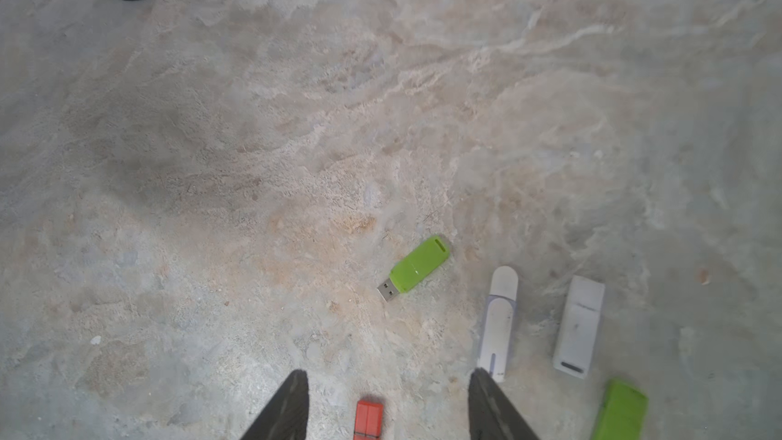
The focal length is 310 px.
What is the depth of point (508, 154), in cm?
24.4
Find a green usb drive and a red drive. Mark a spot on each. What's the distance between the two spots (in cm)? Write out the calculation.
Green usb drive: at (426, 258), depth ≈ 22.4 cm
Red drive: at (368, 416), depth ≈ 20.6 cm
Gap across the image ≈ 10.3 cm
Depth gap = 22.4 - 20.6 = 1.8 cm
Total distance = √(gap across the image² + depth gap²) = √(10.3² + 1.8²) = 10.5 cm
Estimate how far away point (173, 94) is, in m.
0.319
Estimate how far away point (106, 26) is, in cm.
36.7
